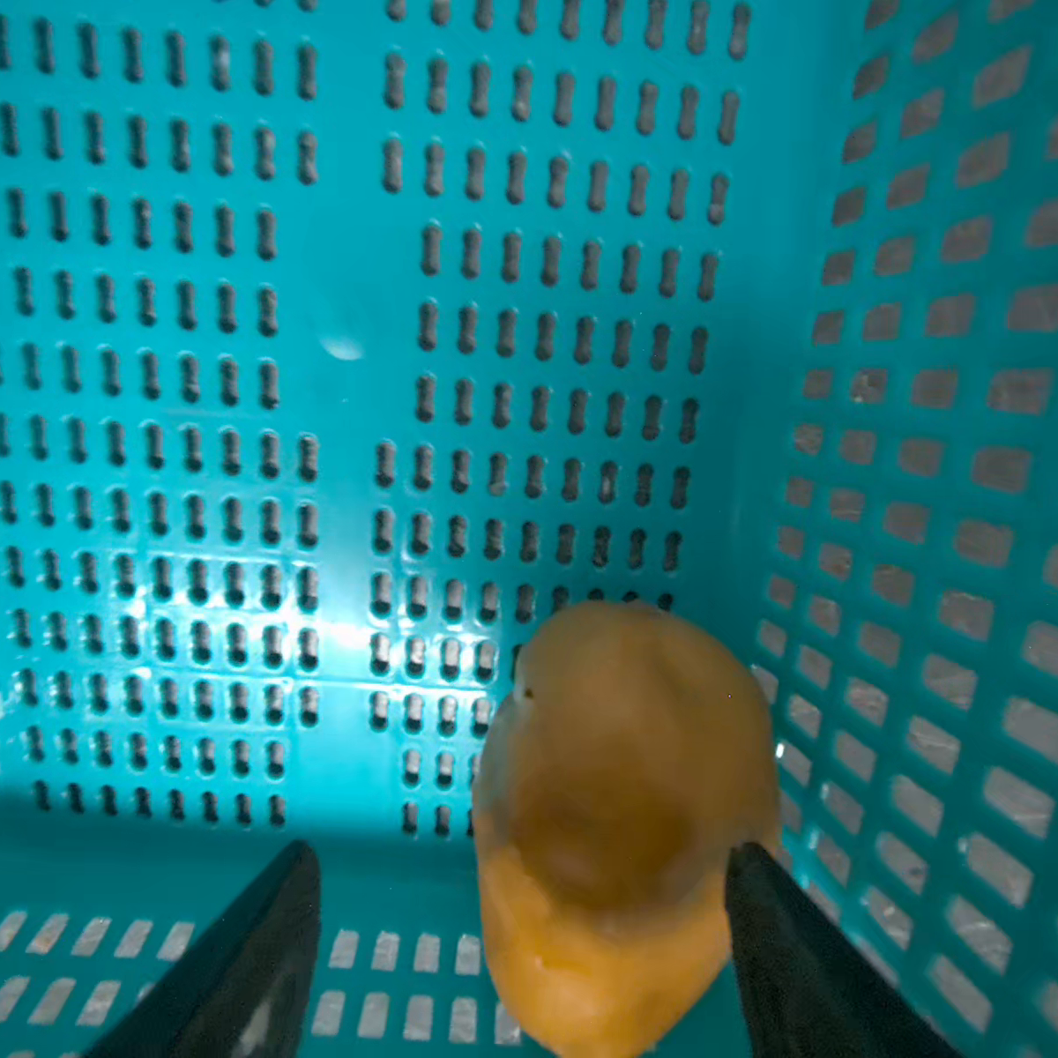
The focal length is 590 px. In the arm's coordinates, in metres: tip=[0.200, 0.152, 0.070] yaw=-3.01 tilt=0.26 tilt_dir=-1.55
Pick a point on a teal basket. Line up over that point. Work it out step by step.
Teal basket: at (260, 343)
Going straight down, the gripper lands at: (530, 680)
Offset right in the image ≈ -0.064 m
Offset up in the image ≈ 0.080 m
Image right, in the arm's axes = (cos(yaw), sin(yaw)) = (cos(-3.01), sin(-3.01)) = (-0.991, -0.131)
Image up, in the arm's axes = (-sin(yaw), cos(yaw)) = (0.131, -0.991)
Move = offset right × image right + offset up × image up = -0.064 × (-0.991, -0.131) + 0.080 × (0.131, -0.991) = (0.074, -0.071) m
New position = tip + move = (0.200, 0.152) + (0.074, -0.071) = (0.274, 0.081) m
Distance to move = √(0.074² + (-0.071)²) = 0.103 m
Already lined up (within 0.02 m)? 0.103 ≥ 0.02, so no
